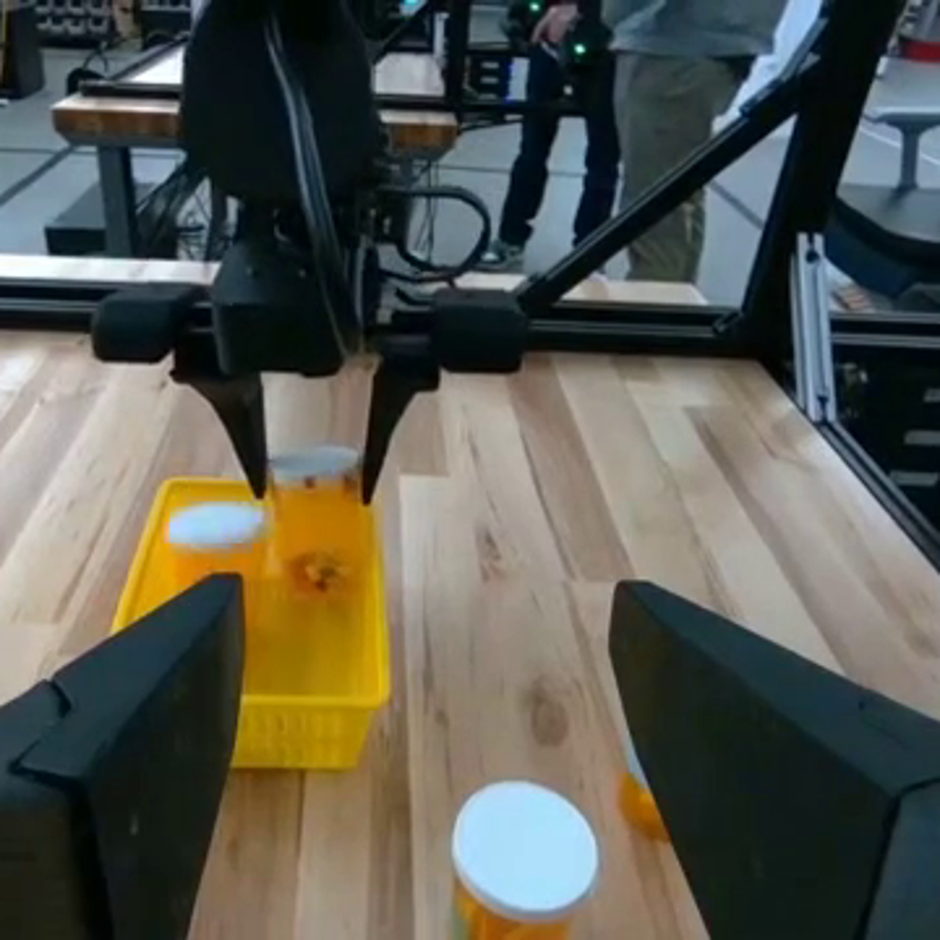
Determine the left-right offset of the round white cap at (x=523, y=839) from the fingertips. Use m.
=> 0.040 m to the right.
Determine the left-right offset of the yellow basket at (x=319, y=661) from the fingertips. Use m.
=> 0.032 m to the left.
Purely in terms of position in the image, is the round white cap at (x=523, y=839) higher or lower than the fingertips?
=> Lower.
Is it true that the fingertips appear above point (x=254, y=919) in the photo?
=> Yes.
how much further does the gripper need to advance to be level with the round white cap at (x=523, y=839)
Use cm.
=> 11.5 cm.
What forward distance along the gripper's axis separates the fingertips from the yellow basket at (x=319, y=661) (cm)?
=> 26.2 cm.
